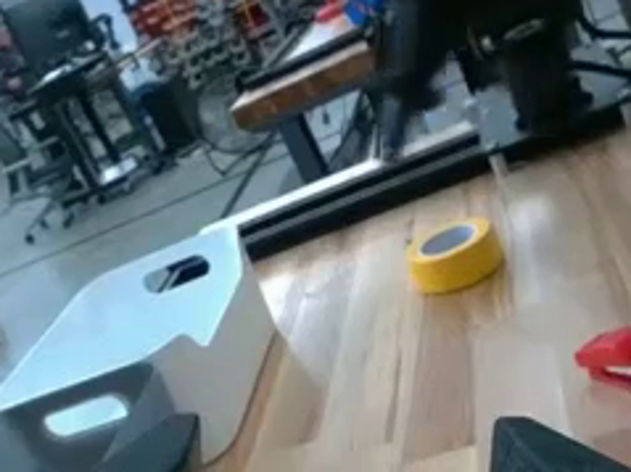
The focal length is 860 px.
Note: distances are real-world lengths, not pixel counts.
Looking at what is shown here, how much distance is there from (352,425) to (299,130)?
4.696 ft

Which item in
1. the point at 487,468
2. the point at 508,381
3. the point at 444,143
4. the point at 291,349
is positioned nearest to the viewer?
the point at 487,468

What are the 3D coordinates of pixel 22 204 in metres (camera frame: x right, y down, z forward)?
(-1.782, -0.184, 5.168)

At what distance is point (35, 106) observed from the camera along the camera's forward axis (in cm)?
514.2

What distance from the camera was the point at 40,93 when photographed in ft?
16.80

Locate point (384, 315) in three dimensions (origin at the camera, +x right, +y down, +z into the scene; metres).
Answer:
(0.046, 0.055, 0.587)

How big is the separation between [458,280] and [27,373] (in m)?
0.29

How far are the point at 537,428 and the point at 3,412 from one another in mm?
458

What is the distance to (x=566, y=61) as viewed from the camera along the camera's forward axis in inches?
28.16

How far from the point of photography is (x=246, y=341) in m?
0.58

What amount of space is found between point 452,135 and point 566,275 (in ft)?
0.99

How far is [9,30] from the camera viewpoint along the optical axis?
507.6cm

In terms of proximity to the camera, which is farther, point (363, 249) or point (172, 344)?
point (363, 249)

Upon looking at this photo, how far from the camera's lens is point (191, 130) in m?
5.26

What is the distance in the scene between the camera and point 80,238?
16.043ft

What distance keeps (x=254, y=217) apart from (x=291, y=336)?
10.02 inches

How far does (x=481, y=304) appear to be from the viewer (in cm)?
54.0

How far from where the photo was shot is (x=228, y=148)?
16.836ft

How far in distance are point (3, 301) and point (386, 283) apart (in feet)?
13.74

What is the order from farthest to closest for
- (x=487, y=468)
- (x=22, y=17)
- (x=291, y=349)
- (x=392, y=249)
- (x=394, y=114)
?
1. (x=22, y=17)
2. (x=392, y=249)
3. (x=291, y=349)
4. (x=394, y=114)
5. (x=487, y=468)

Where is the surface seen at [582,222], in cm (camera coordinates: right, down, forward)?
(17.7, -0.7, 57.9)

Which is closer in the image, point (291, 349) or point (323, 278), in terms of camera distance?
point (291, 349)

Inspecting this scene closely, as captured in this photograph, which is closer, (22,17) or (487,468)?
(487,468)
